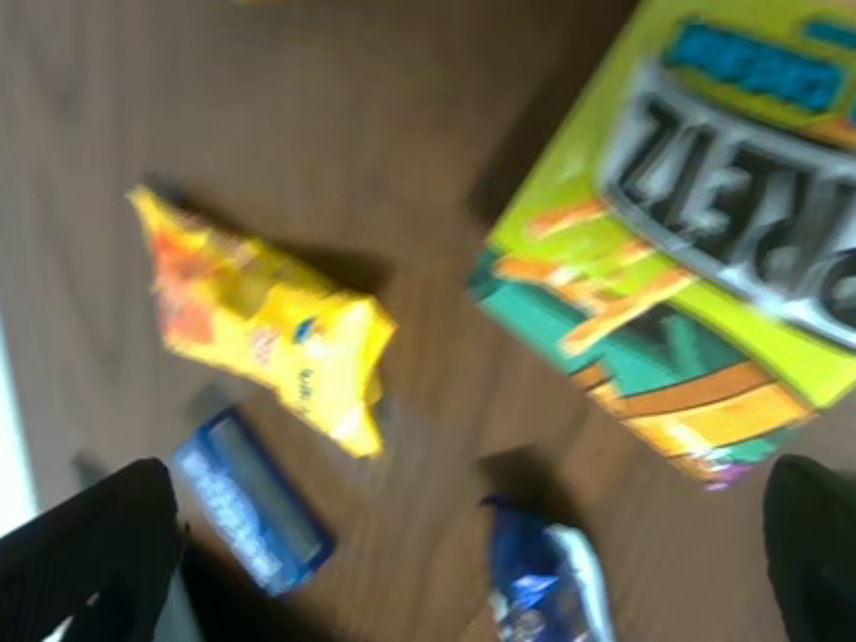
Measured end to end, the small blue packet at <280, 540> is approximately 3.0 inches.
